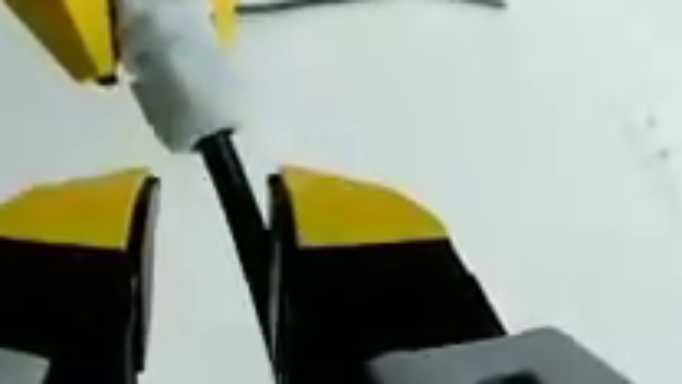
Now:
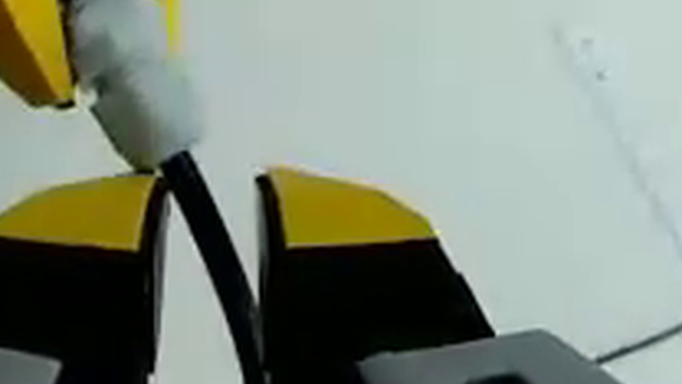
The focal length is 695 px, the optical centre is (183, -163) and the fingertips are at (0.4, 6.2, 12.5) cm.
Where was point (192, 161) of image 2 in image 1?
[230, 143]
